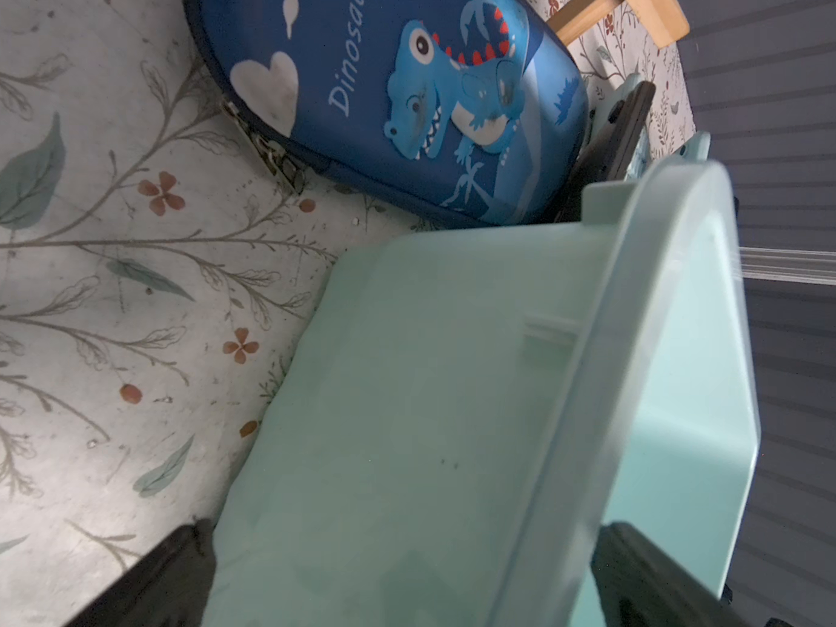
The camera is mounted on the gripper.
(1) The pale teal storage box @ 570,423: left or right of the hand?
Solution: right
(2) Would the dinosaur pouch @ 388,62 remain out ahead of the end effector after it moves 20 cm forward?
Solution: no
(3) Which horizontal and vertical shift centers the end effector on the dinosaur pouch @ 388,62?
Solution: left: 0.3 cm, up: 9.8 cm
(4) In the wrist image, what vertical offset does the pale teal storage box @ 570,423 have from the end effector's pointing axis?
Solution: up: 3.8 cm
